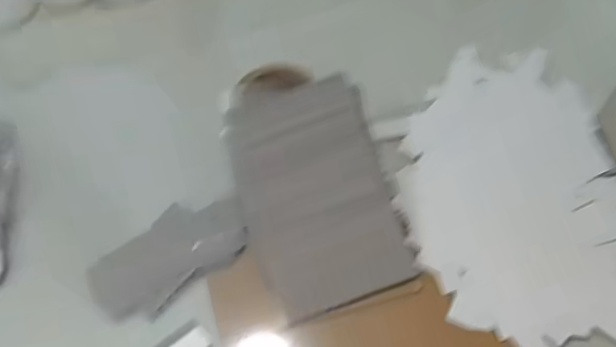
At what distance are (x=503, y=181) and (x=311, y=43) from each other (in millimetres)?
336

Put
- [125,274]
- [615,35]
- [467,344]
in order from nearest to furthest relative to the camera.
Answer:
1. [467,344]
2. [125,274]
3. [615,35]

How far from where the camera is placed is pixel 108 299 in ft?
1.54

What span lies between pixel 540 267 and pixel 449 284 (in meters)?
0.09

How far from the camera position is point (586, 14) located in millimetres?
748

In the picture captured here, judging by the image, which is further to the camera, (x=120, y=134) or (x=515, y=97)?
(x=120, y=134)

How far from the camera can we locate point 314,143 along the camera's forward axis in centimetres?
45.2

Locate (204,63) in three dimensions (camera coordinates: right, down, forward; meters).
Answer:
(-0.138, -0.147, 0.700)

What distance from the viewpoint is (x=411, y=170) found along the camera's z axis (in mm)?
535

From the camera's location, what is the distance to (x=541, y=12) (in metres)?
0.79

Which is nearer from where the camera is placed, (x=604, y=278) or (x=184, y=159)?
(x=604, y=278)

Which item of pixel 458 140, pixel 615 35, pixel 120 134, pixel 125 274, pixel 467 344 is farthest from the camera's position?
pixel 615 35

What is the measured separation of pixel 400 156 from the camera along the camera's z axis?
539 mm

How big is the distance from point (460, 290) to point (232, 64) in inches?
16.90

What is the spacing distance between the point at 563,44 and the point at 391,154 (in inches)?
17.06

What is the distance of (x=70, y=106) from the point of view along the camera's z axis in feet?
2.03

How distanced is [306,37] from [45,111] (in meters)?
0.35

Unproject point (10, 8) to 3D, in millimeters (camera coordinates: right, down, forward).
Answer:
(-401, -221, 711)

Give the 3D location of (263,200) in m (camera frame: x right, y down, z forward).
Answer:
(-0.040, 0.025, 0.457)

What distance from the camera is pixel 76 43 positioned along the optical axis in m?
0.64

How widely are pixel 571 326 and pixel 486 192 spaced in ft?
0.51

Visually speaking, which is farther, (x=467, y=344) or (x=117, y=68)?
(x=117, y=68)

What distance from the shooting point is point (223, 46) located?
2.310 ft
